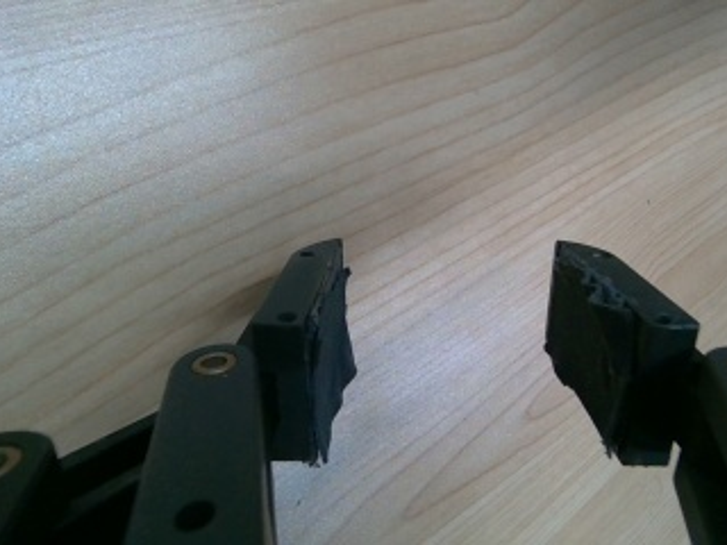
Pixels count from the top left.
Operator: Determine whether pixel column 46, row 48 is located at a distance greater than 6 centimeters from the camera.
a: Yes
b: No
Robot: a
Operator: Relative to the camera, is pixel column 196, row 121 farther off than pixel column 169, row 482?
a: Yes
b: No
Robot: a
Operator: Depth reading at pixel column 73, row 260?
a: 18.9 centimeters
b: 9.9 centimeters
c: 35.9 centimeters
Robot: b
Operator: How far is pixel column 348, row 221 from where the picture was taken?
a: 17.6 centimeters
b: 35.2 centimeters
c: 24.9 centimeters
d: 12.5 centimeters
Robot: d
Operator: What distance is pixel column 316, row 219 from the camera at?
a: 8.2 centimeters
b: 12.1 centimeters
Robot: b
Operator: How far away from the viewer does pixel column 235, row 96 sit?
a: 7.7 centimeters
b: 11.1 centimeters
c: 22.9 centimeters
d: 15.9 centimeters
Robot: b
